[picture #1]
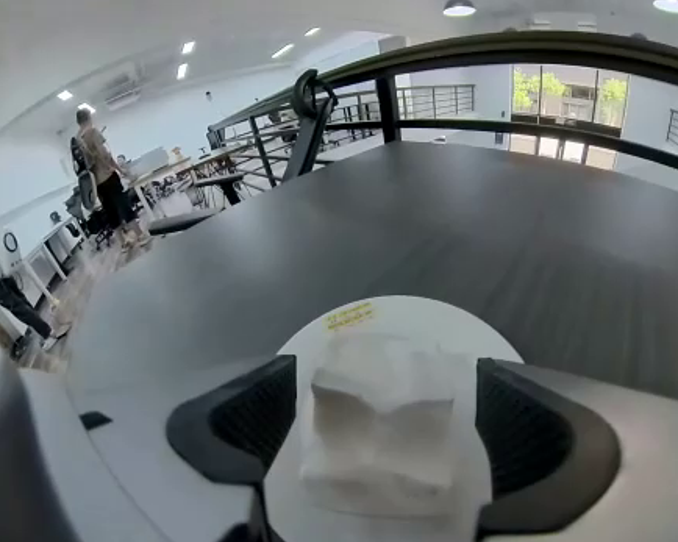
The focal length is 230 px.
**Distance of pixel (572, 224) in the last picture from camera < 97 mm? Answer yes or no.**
No

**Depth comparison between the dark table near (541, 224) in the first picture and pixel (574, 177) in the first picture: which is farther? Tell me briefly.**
Pixel (574, 177) in the first picture sits farther back.

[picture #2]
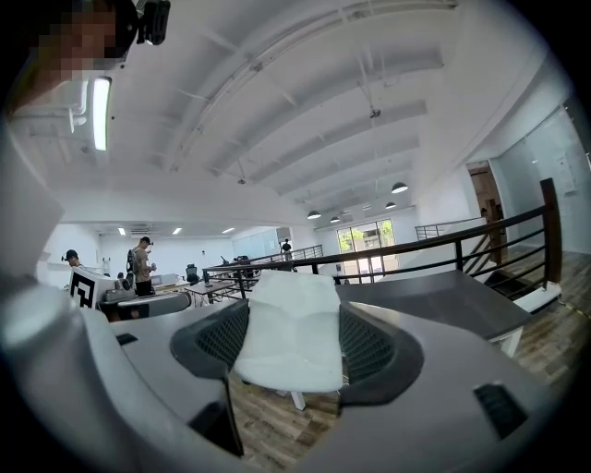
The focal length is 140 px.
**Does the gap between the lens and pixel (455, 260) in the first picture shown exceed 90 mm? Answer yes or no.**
Yes

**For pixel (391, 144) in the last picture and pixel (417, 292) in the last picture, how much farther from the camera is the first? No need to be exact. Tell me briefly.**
Looks like 2820 mm.

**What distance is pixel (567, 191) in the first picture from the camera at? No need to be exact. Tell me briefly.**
It's roughly 245 mm from the lens.

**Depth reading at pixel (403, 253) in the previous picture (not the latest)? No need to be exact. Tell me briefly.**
That's 227 mm.

